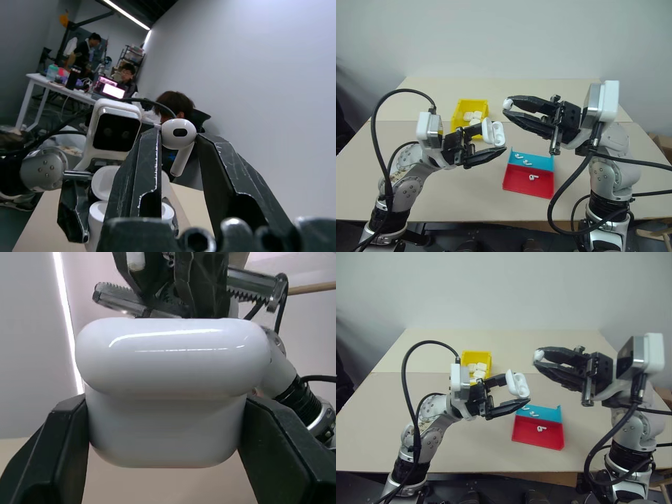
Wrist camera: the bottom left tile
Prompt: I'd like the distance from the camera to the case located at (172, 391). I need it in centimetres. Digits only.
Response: 7.4

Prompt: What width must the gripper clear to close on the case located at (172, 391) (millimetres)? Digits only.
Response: 44

